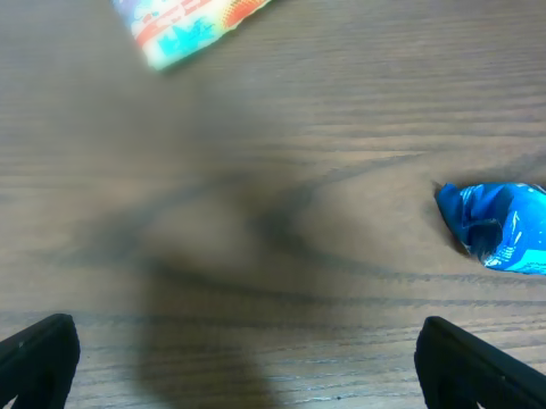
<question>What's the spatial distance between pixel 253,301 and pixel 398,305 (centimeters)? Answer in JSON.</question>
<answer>{"value_cm": 7.5}</answer>
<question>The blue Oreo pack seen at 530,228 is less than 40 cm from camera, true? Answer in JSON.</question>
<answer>{"value": true}</answer>
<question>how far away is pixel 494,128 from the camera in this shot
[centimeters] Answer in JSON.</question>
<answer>{"value_cm": 23.7}</answer>
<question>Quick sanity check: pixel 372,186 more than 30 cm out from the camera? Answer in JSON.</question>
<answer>{"value": false}</answer>
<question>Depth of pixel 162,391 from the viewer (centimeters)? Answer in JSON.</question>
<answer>{"value_cm": 17.5}</answer>
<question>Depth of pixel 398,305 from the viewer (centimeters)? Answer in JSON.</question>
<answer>{"value_cm": 19.6}</answer>
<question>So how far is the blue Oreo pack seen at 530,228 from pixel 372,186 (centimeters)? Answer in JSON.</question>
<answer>{"value_cm": 7.6}</answer>
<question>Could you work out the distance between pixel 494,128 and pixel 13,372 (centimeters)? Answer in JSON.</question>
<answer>{"value_cm": 26.4}</answer>
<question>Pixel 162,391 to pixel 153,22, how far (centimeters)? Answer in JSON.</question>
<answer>{"value_cm": 21.2}</answer>
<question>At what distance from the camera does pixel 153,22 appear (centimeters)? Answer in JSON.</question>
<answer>{"value_cm": 22.4}</answer>
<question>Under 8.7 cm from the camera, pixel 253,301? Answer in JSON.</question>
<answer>{"value": false}</answer>
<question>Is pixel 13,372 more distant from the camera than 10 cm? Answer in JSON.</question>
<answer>{"value": false}</answer>
